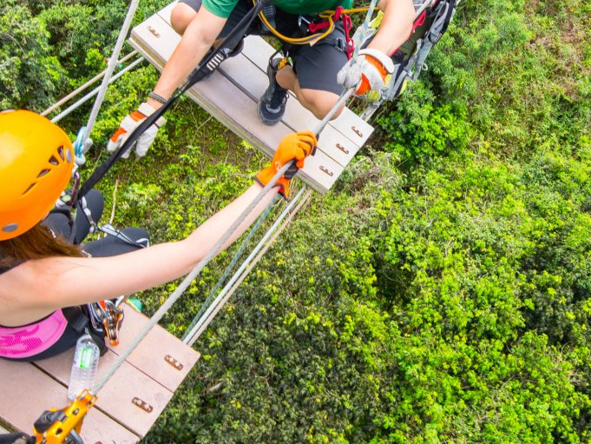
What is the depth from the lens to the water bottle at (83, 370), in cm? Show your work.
Edge pixels: (88, 332), (76, 398)
True span across the view ≈ 24.0 cm
Apparent span = √((88 − 76)² + (398 − 332)²) = 67 px
Focal length ≈ 610 px
Distance = focal length × true span / apparent span = 610 × 24.0 / 67 = 218.5 cm
